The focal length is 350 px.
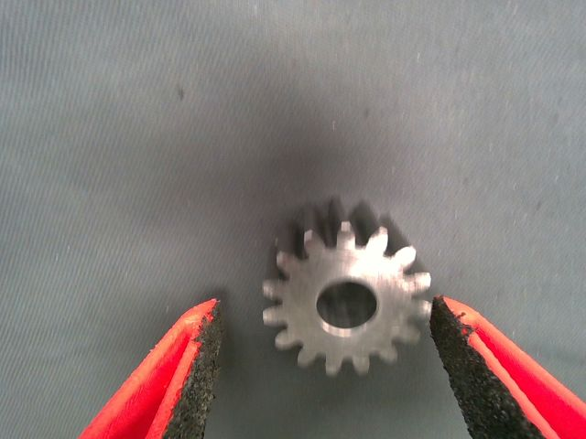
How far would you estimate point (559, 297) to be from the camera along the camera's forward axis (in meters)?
0.109

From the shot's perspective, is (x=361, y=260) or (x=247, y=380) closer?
(x=361, y=260)

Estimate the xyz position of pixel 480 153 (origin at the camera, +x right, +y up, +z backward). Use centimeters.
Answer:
(5.1, 2.0, -9.6)

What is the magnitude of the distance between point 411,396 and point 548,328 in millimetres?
50

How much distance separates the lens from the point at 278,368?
12.0cm

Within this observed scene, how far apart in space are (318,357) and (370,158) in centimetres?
6.7

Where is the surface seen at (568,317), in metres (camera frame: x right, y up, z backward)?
(0.087, -0.029, -0.111)

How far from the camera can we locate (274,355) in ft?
0.387

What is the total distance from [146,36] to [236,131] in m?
0.032

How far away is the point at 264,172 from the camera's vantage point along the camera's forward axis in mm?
99

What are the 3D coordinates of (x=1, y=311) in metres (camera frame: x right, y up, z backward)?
(-0.097, -0.028, -0.115)

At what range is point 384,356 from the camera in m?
0.089

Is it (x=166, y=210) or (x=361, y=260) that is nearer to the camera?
(x=361, y=260)

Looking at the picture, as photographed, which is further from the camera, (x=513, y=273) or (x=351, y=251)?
(x=513, y=273)

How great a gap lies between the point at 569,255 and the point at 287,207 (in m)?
0.086

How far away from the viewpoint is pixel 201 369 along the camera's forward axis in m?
0.080

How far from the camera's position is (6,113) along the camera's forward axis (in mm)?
96

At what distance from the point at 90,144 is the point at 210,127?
1.37 inches

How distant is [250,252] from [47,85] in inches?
2.81

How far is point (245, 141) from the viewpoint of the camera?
3.79 inches

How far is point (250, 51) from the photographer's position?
0.293 ft
